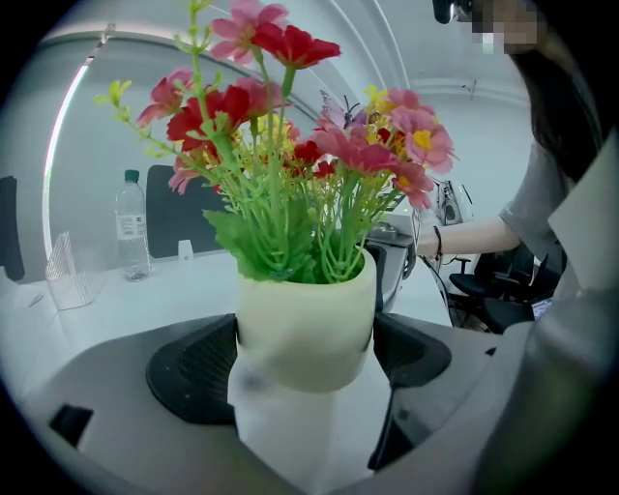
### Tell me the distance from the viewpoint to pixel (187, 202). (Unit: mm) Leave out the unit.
315

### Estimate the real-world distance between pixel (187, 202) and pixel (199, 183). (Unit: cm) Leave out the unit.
6

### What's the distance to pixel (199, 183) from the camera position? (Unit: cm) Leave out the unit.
33

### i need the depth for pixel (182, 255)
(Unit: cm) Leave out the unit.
33

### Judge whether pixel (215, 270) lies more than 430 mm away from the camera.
no

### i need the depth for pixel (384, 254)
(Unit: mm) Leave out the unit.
146

